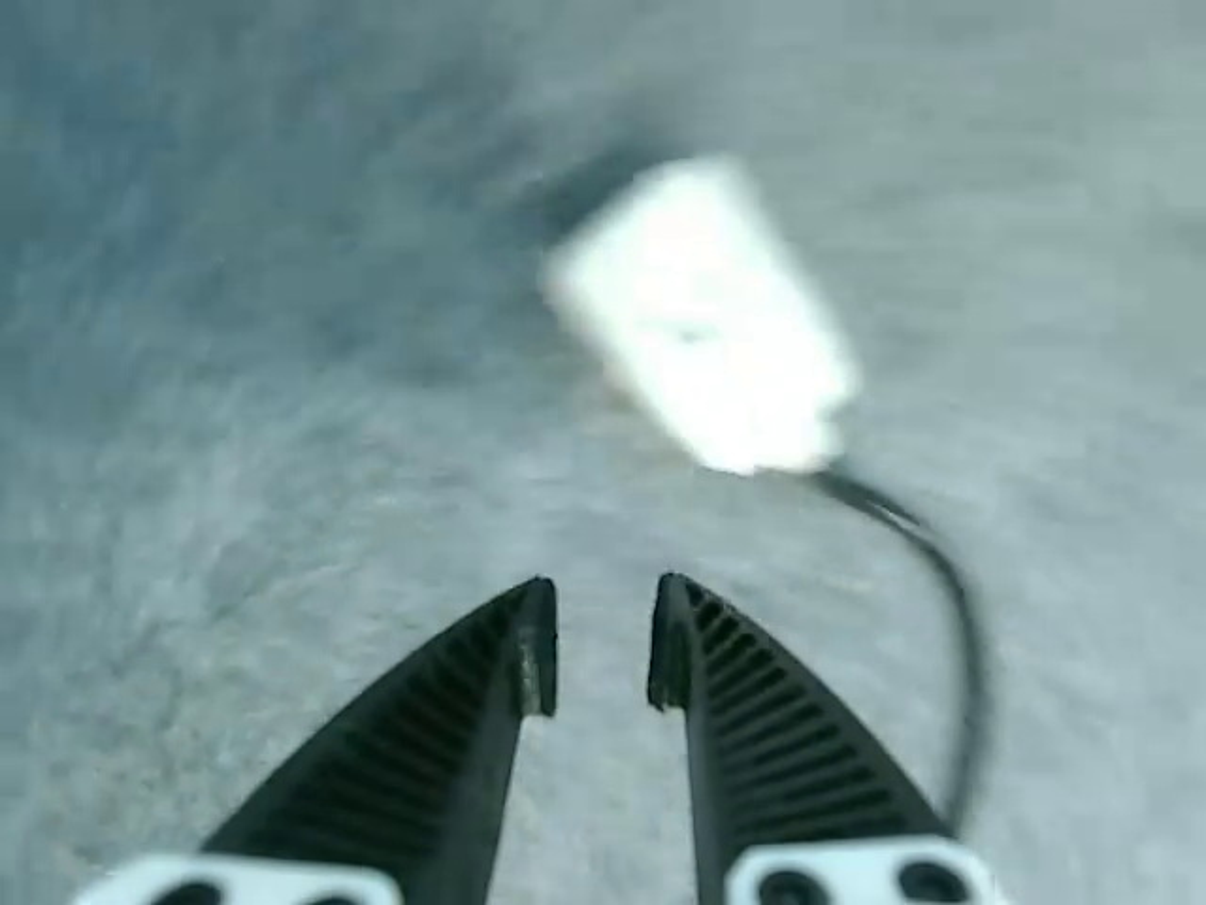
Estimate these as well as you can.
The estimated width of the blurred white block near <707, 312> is 0.041 meters.
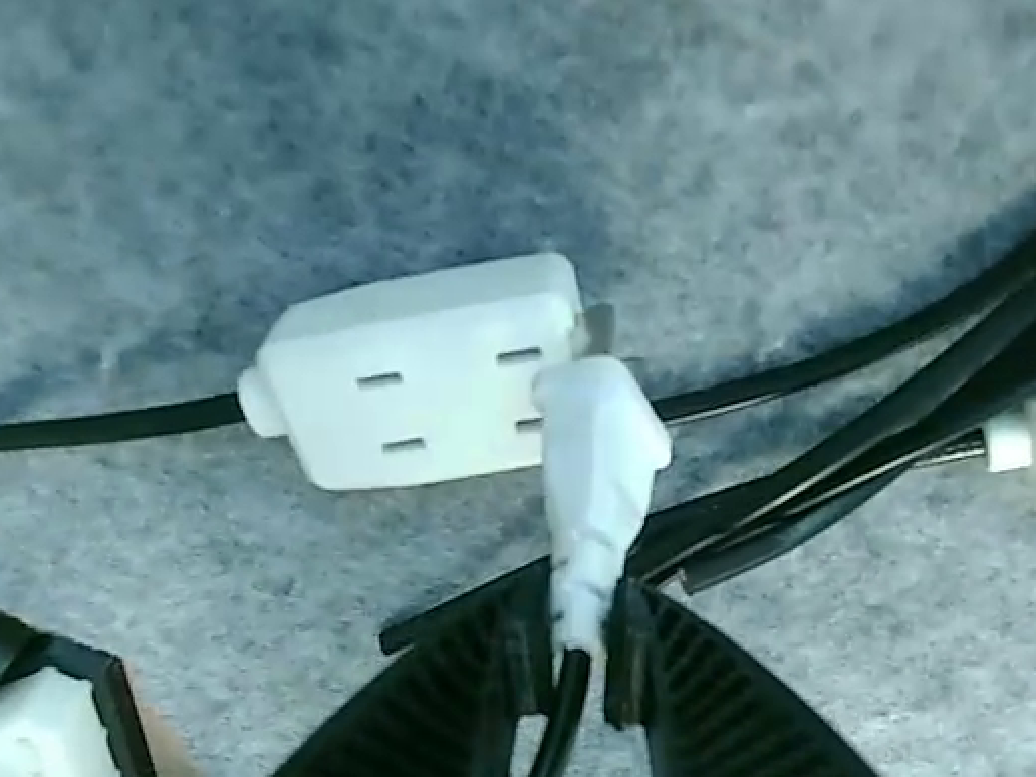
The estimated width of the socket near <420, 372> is 0.034 meters.
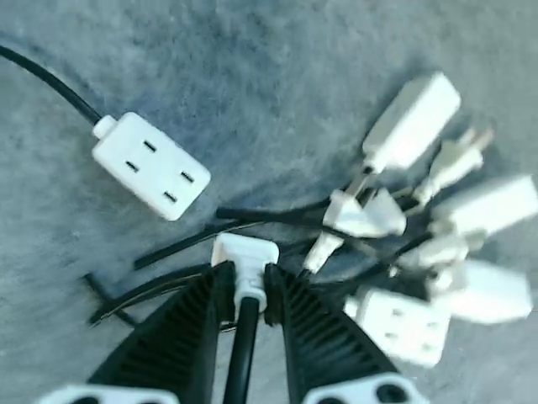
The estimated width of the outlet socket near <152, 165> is 0.029 meters.
